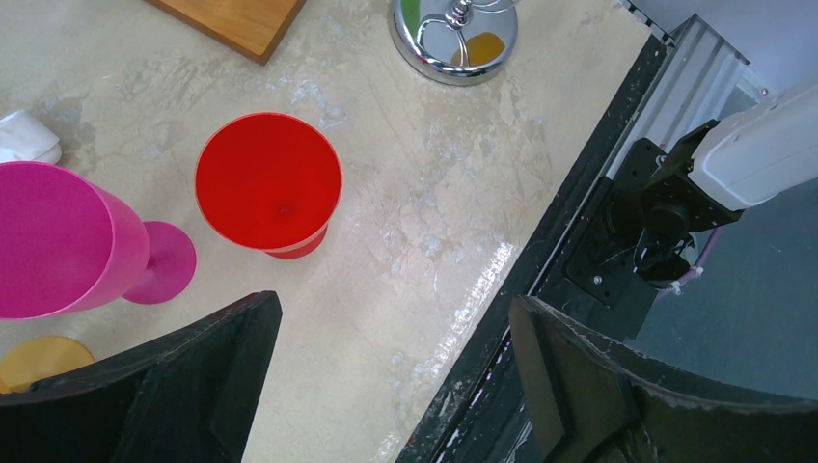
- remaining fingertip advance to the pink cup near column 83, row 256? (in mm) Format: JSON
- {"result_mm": 105}
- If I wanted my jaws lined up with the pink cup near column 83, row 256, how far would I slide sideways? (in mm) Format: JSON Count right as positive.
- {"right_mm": -231}
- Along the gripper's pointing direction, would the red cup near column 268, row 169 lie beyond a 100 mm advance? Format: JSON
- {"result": true}
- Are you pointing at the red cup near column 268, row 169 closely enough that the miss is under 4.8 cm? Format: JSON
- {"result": false}
